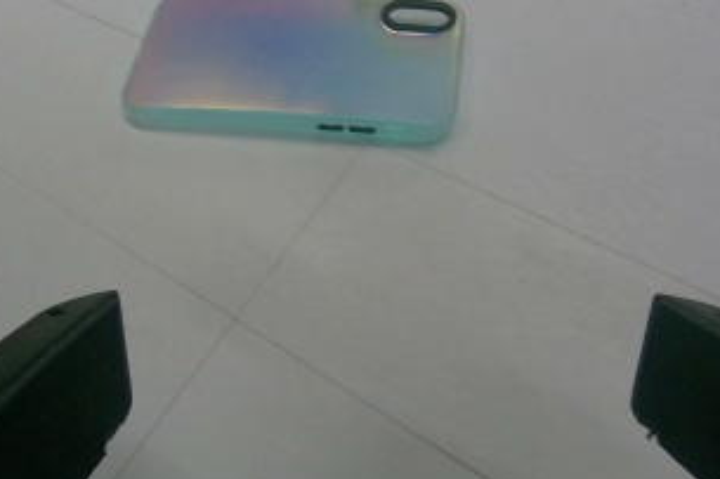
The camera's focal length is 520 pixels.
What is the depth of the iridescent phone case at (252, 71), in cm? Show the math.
Actual size: about 14.6 cm
Opposite edges: (133, 71), (459, 71)
Size in the image = 459 - 133 = 326 px
Depth = focal length * actual size / size in the image = 520 * 14.6 / 326 = 23.3 cm
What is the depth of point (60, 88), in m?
0.247
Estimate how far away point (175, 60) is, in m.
0.236
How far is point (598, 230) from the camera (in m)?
0.187
